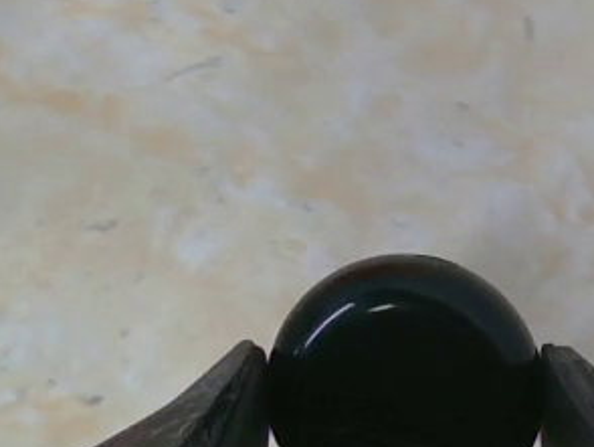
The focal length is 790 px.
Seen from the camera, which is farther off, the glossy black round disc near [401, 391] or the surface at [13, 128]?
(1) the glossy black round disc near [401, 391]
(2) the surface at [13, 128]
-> (2)
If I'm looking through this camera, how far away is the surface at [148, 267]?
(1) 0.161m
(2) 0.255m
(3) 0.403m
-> (2)
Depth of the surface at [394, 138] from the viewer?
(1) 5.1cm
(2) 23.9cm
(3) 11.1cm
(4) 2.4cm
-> (2)
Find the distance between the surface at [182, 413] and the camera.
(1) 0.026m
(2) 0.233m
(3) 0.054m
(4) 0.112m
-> (4)
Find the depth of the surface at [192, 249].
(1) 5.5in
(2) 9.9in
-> (2)
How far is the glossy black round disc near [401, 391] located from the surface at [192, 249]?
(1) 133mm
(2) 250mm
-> (1)
